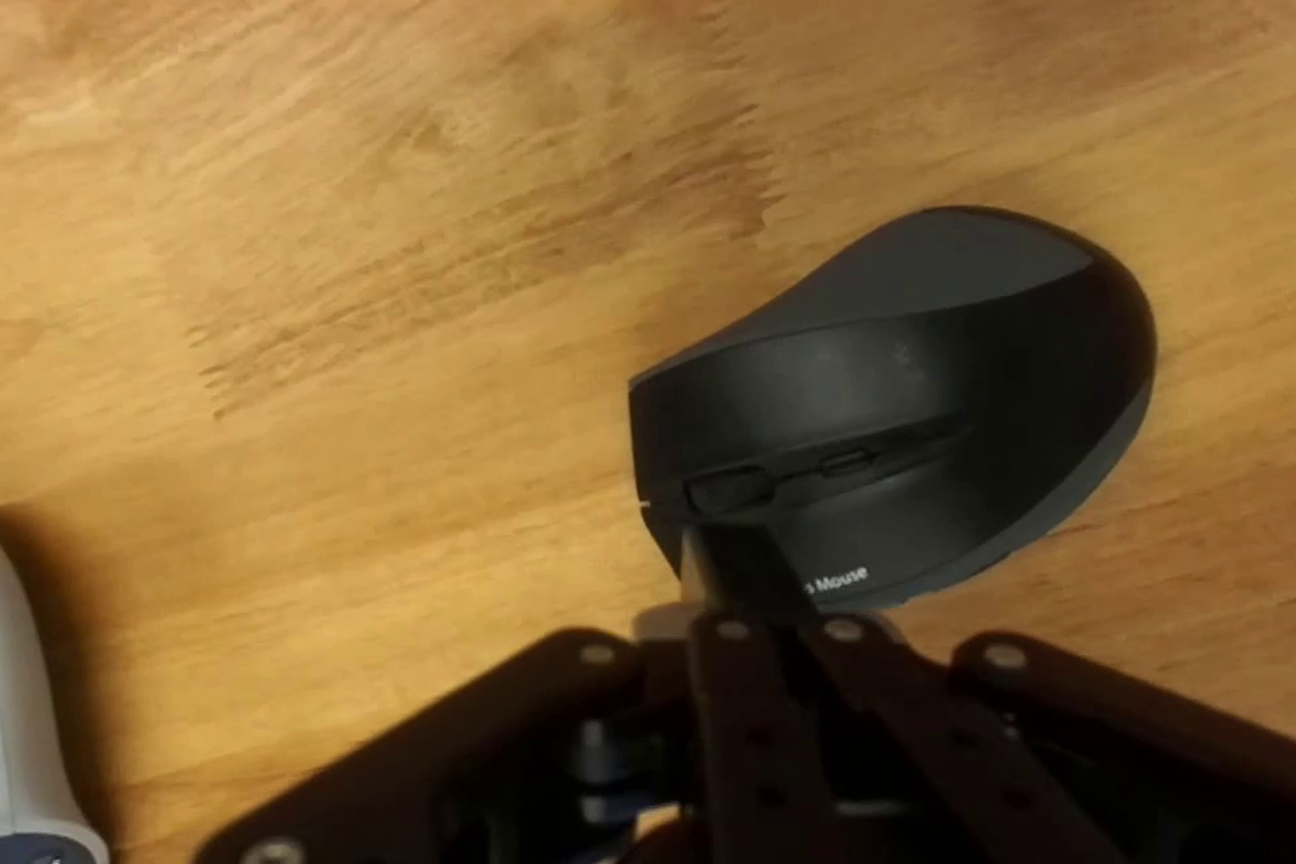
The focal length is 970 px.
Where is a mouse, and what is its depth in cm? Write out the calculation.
Pixel: (899, 420)
Edges: (811, 274), (991, 566)
Span in the image = √((991 - 811)² + (566 - 274)²) = 343 px
Actual span ≈ 6.4 cm
Distance = focal length × actual span / span in the image = 970 × 6.4 / 343 = 18.1 cm
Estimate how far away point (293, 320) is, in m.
0.22
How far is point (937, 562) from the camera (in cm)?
17.7
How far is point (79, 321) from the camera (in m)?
0.23
